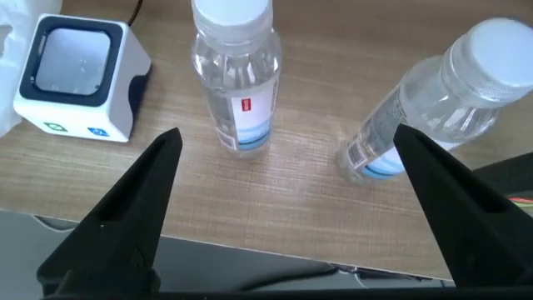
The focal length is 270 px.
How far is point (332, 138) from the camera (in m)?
0.324
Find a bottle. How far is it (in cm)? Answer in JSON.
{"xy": [446, 99], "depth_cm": 14.8}
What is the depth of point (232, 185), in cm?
30.4
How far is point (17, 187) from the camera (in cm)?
29.0
